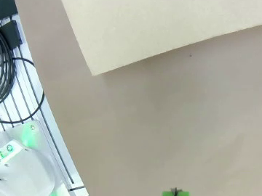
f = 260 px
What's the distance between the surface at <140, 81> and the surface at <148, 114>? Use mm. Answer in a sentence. Taking depth into account, the surface at <140, 81> and the surface at <148, 114> are 53 mm apart.
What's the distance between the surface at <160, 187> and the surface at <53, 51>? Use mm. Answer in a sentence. Taking depth into account, the surface at <160, 187> and the surface at <53, 51> are 281 mm apart.
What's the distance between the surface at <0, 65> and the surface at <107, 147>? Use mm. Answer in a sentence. Taking depth into account, the surface at <0, 65> and the surface at <107, 147> are 337 mm apart.
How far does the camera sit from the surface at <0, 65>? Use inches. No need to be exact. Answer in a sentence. The surface at <0, 65> appears at a camera distance of 22 in.
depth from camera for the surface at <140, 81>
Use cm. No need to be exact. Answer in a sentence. The range from the camera to the surface at <140, 81> is 39 cm.
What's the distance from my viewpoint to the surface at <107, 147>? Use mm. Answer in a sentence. From where the picture was taken, the surface at <107, 147> is about 410 mm away.
